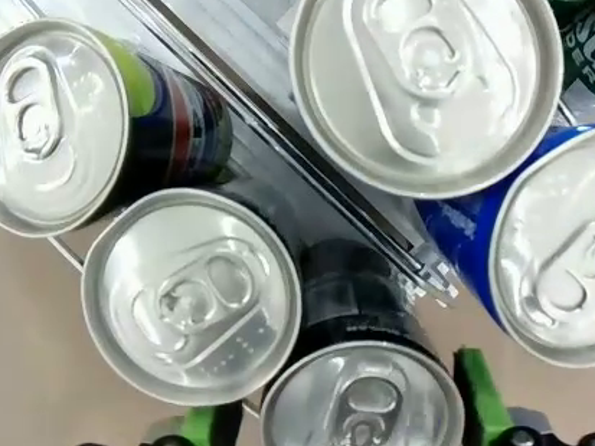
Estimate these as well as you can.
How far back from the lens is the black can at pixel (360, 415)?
Around 12.2 cm.
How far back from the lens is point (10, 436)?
Around 27.6 cm.
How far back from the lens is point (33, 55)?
Around 11.1 cm.
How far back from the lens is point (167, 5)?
Around 21.9 cm.
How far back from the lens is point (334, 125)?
Around 9.4 cm.
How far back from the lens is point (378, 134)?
Around 9.3 cm.
